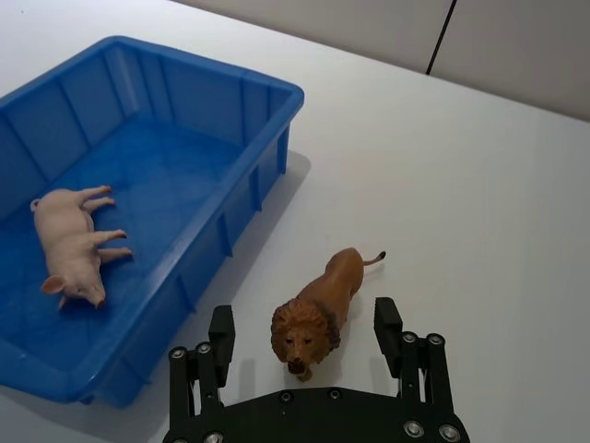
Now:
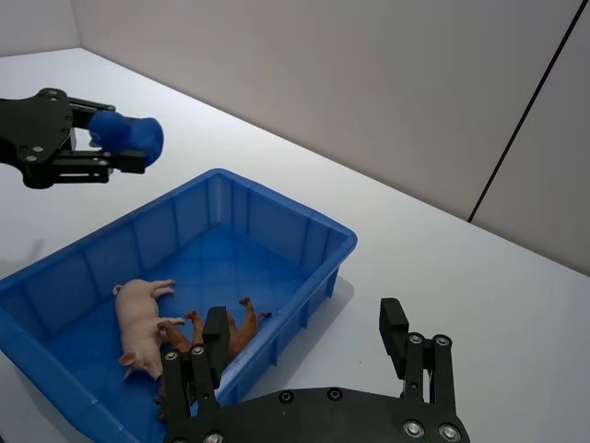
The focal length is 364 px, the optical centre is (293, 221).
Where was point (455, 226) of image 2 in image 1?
[413, 81]
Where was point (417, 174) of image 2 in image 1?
[364, 27]
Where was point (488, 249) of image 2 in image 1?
[450, 100]
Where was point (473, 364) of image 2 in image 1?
[448, 216]
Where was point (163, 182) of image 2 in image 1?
hidden
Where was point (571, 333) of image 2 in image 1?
[541, 170]
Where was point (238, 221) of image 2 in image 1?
[158, 105]
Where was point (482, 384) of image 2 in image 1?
[460, 234]
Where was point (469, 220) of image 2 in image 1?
[427, 72]
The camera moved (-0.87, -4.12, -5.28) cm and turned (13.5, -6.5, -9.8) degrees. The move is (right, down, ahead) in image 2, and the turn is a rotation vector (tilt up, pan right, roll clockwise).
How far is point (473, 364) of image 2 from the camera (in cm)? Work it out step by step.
In image 1: (448, 216)
Lens distortion: small
Corrected for the turn = (448, 216) rotated by (-13.5, 6.5, 9.8) degrees = (497, 338)
Parallax in y = 338 − 364 = -26 px
Pixels from centre = 338 − 221 = 117 px
Depth = (focal length × move down − pixels from centre × move ahead) ÷ parallax = (364 × (-4.12) − 117 × (-5.28)) ÷ (-26) = (-1499.68 − (-617.76)) ÷ (-26) = -881.92 ÷ (-26) = 33.9 cm
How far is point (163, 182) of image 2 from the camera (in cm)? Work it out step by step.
In image 1: hidden, so can't triangulate
Estimated depth ≈ 50.3 cm
